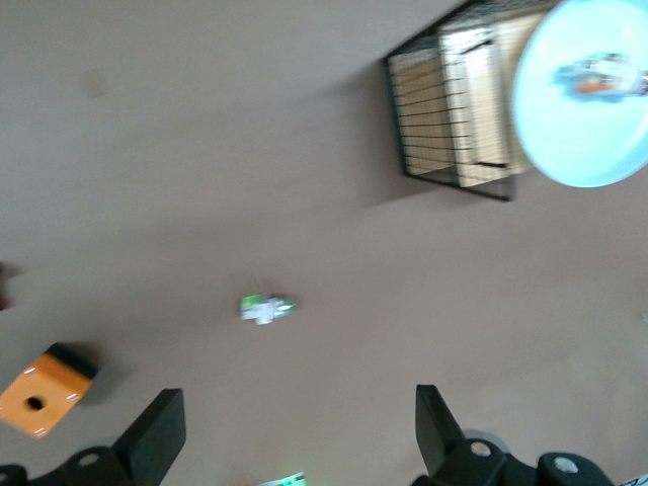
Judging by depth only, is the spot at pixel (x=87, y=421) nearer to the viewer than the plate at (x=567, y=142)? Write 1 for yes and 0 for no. 0
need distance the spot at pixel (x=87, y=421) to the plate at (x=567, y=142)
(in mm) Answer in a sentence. The vector from the spot at pixel (x=87, y=421) to the plate at (x=567, y=142) has a length of 721 millimeters.
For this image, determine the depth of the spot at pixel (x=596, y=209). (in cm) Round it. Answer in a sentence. Seen from the camera, the spot at pixel (x=596, y=209) lies at a depth of 62 centimeters.
